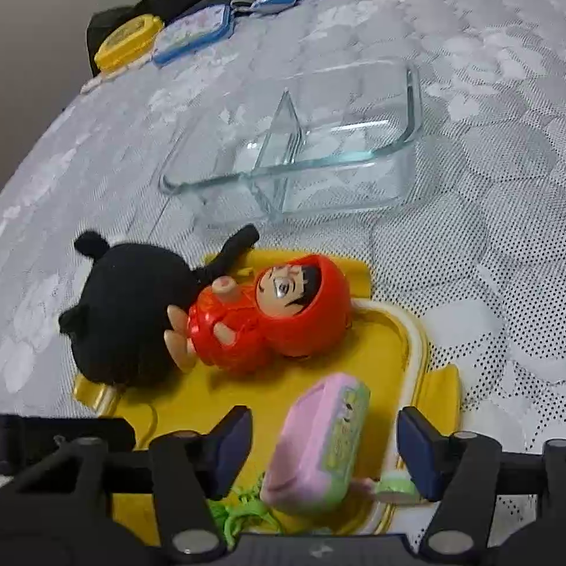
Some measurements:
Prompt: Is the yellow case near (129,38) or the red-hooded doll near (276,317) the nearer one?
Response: The red-hooded doll is closest.

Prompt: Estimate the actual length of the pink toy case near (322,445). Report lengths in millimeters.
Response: It's 60 mm long.

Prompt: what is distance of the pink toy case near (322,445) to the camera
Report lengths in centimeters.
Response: I'd estimate 15.3 cm.

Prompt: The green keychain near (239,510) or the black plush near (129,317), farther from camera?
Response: It would be the black plush.

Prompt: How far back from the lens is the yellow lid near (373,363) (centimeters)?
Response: 22.1 cm.

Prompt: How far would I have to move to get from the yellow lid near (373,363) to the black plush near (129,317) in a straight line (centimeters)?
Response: About 13.0 cm apart.

